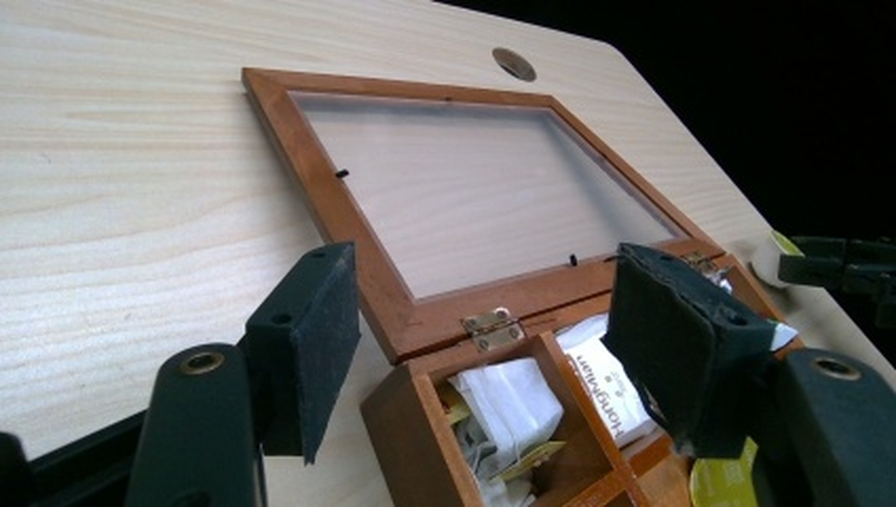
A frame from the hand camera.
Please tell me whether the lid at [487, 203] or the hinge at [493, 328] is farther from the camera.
the lid
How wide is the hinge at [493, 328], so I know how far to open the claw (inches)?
0.5 in
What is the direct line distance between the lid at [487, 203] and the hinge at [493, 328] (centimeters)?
13.9 cm
